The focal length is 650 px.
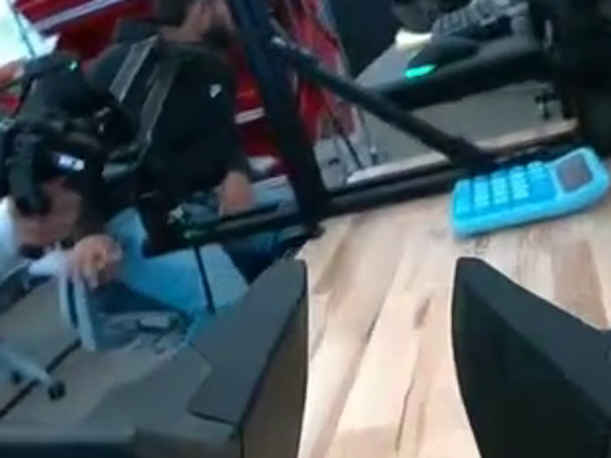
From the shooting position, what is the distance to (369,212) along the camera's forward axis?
2.642 feet

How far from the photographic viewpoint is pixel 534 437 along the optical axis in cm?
7.5

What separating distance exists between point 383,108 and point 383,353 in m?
0.337

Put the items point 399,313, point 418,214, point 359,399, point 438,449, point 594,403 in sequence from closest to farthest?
1. point 594,403
2. point 438,449
3. point 359,399
4. point 399,313
5. point 418,214

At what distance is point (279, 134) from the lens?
81.4 cm

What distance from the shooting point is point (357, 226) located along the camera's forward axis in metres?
0.776

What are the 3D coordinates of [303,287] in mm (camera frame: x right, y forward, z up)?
(0, 96, -8)

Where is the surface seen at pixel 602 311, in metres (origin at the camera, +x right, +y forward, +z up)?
(0.211, 0.456, -0.058)

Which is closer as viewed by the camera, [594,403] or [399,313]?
[594,403]

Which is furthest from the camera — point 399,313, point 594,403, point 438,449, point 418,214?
point 418,214

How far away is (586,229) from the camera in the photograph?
1.858ft

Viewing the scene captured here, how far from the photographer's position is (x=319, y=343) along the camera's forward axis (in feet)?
1.824

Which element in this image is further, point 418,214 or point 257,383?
point 418,214

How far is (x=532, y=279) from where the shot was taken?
0.528 meters

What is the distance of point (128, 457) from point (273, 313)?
0.155 ft

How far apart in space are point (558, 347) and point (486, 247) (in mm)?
548

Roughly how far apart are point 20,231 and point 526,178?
502 mm

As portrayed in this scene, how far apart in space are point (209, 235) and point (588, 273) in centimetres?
55.3

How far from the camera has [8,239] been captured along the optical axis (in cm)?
59.9

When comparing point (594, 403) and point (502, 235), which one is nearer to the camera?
point (594, 403)

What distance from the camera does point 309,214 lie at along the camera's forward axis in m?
0.849

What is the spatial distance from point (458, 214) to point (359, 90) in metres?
0.196

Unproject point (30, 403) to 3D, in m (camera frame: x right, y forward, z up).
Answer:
(-1.039, 2.522, -0.656)
